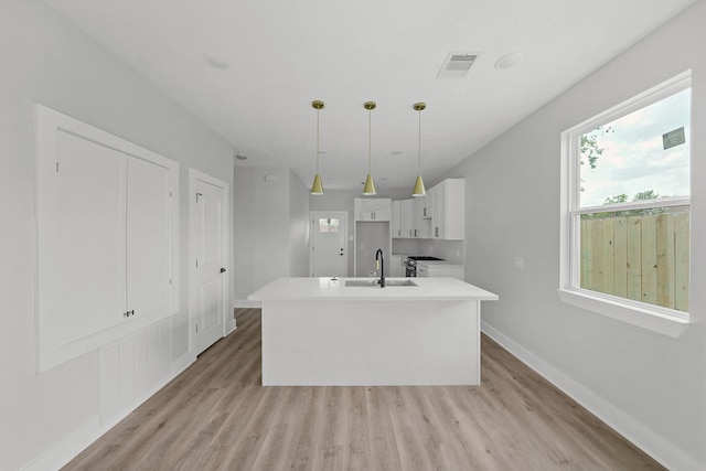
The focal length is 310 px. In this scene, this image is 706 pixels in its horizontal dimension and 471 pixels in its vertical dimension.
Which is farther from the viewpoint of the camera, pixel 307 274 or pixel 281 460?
pixel 307 274

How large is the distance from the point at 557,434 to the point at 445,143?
349 cm

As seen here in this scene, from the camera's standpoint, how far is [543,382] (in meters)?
2.93

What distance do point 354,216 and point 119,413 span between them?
643 centimetres

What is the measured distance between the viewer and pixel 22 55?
5.34 feet

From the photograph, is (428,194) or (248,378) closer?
(248,378)

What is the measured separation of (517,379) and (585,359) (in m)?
0.67

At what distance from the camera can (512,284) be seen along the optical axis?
373 cm

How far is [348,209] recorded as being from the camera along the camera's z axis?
8.44 m

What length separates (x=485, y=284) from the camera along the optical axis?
14.6 ft

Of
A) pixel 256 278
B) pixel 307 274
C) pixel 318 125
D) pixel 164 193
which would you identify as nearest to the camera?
pixel 164 193

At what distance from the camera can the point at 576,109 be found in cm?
264

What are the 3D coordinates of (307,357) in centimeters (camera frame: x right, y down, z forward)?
(-42, 112, 288)

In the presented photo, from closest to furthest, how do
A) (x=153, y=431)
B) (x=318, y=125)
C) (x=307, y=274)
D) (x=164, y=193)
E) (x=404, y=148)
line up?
(x=153, y=431), (x=164, y=193), (x=318, y=125), (x=404, y=148), (x=307, y=274)

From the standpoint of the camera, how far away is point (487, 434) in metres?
2.17

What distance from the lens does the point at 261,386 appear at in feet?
9.37

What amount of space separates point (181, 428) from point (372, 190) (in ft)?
8.53

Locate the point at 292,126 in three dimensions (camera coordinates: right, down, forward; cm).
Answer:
(-70, -127, 366)

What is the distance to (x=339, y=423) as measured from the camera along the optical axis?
2.29 metres

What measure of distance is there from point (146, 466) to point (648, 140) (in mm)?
3789

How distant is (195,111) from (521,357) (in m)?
4.35

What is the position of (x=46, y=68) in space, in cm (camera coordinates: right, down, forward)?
(-172, -94, 176)

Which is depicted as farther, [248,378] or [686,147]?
[248,378]
